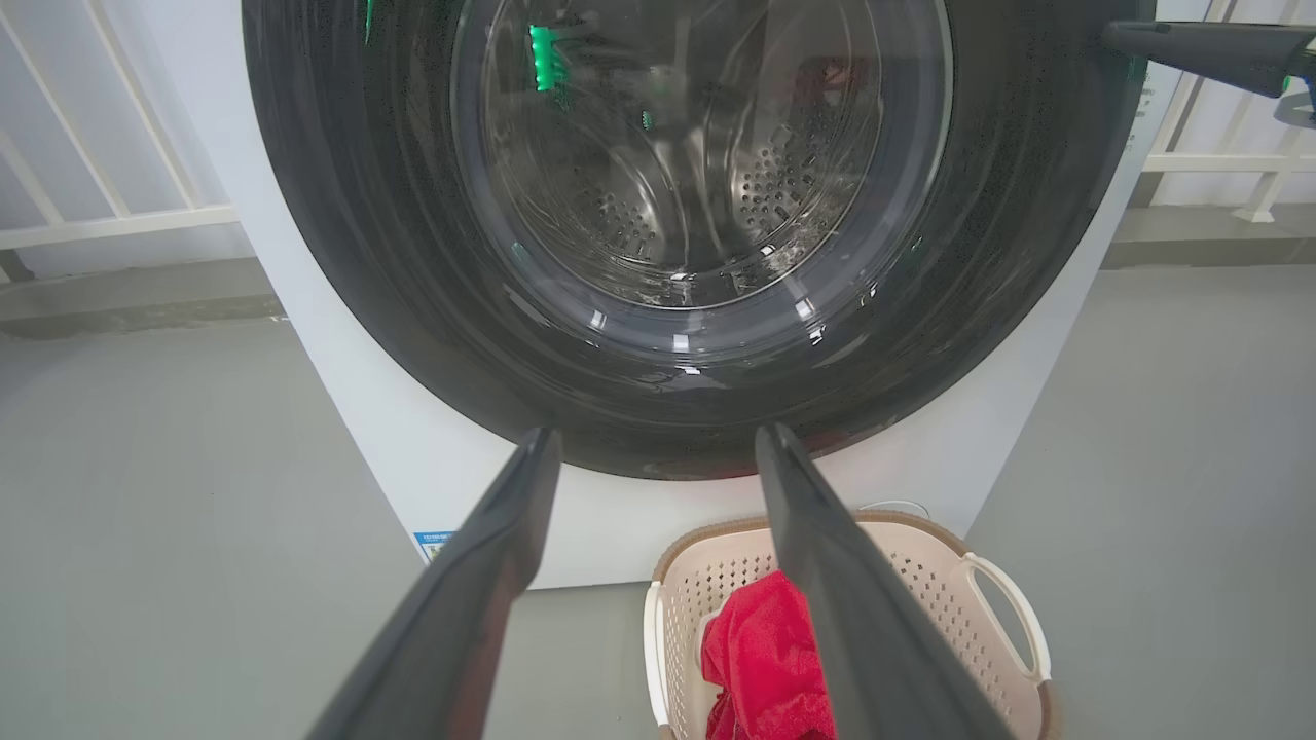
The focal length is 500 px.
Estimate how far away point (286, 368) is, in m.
1.083
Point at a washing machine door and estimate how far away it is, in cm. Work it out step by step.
Position in the image: (340, 258)
Edge pixels: (305, 240), (1082, 240)
Apparent size = 1082 - 305 = 777 px
Physical size ≈ 48.6 cm
Distance from the camera = focal length × physical size / apparent size = 500 × 48.6 / 777 = 31.3 cm
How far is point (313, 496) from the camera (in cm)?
77.1
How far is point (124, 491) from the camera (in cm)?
79.8
